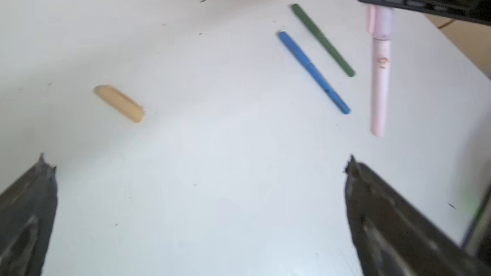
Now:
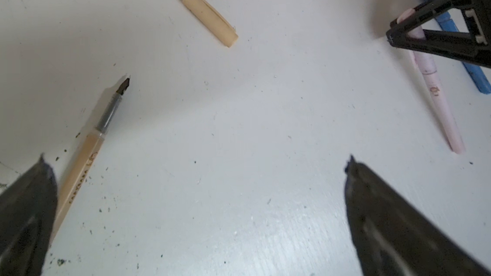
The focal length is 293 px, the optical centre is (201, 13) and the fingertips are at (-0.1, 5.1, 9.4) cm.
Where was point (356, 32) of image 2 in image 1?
[241, 87]
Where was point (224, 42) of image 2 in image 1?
[135, 119]
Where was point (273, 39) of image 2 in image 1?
[175, 108]
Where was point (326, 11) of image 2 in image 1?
[216, 76]
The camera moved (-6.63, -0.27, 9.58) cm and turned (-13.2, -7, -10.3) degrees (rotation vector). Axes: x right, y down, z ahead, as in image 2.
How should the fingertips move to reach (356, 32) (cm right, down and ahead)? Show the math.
Same point in image 1: (241, 87)
Lens distortion: small
Without the rotation = (241, 87) rotated by (13.2, 7, 10.3) degrees = (268, 28)
Shift in x = 268 - 356 = -88 px
Pixels from centre = 268 - 201 = 67 px
Depth = (focal length × move right - pixels from centre × move ahead) / shift = (293 × (-6.63) - 67 × 9.58) / (-88) = (-1942.59 - 641.86) / (-88) = -2584.45 / (-88) = 29.4 cm
Right of the camera = (x - centre x) × depth / focal length = (356 - 201) × 29.4 / 293 = 15.6 cm
Down from the camera = (y - centre y) × depth / focal length = (32 - 13) × 29.4 / 293 = 1.9 cm
Offset = (right, down, depth) - fingertips = (15.6, 1.9, 29.4) - (-0.1, 5.1, 9.4) = (15.7, -3.2, 20.0) cm
Between the fingers? no
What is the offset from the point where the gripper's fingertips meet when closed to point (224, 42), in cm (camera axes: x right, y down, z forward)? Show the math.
Same point in image 1: (135, 119)
Lens distortion: small
Without the rotation = (135, 119) rotated by (13.2, 7, 10.3) degrees = (163, 37)
Shift in x = 163 - 224 = -61 px
Pixels from centre = 163 - 201 = -38 px
Depth = (focal length × move right - pixels from centre × move ahead) / shift = (293 × (-6.63) - (-38) × 9.58) / (-61) = (-1942.59 - (-364.04)) / (-61) = -1578.55 / (-61) = 25.9 cm
Right of the camera ≈ 2.1 cm
Down from the camera ≈ 2.4 cm
Offset = (right, down, depth) - fingertips = (2.1, 2.4, 25.9) - (-0.1, 5.1, 9.4) = (2.2, -2.7, 16.5) cm
Between the fingers? no
